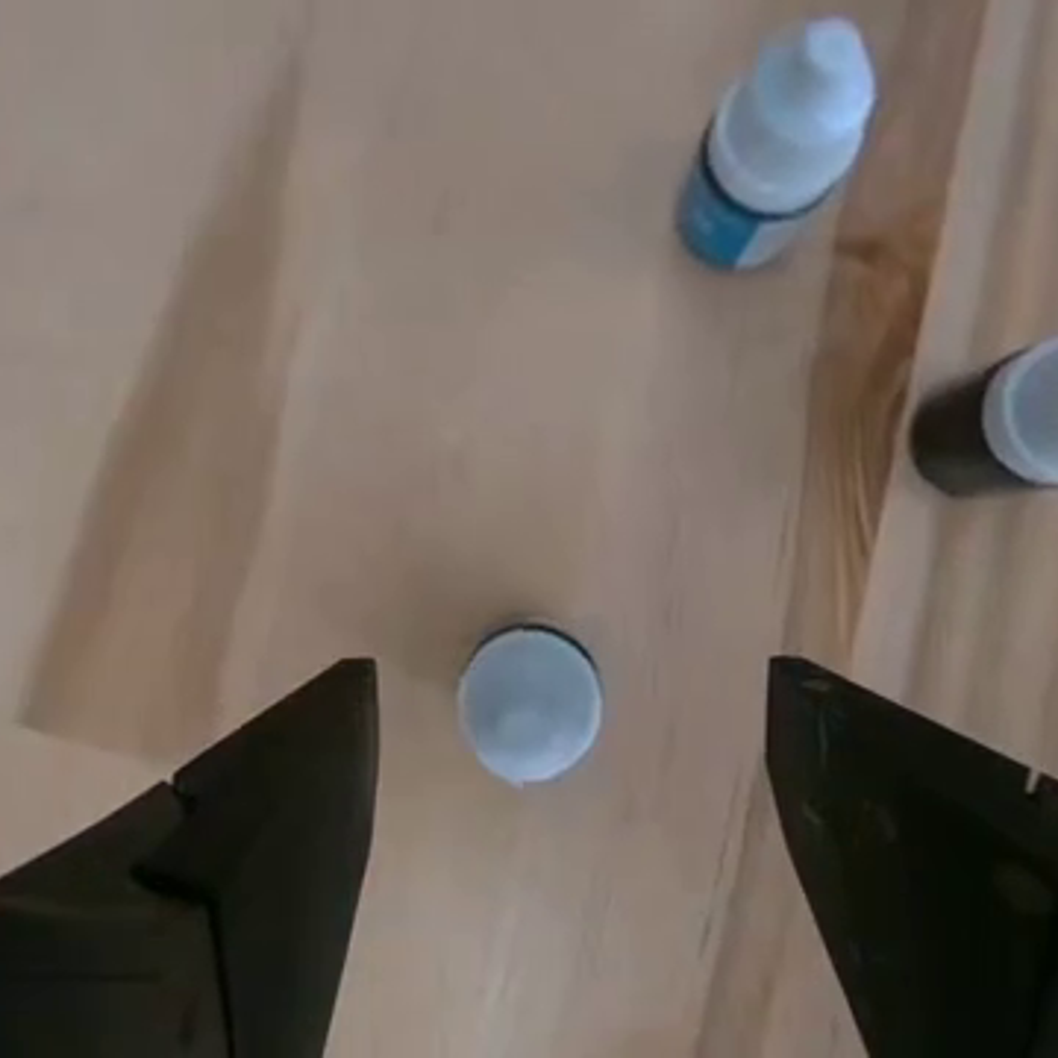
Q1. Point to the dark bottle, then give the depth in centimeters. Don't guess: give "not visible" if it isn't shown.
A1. (x=1050, y=415), 10.9 centimeters

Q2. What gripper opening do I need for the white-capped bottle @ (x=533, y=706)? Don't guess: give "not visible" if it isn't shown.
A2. I'd put it at 1.7 centimeters.

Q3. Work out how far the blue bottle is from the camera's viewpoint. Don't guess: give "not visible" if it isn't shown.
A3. 11.0 centimeters, roughly.

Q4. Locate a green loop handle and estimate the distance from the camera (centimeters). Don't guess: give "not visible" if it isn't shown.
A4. not visible

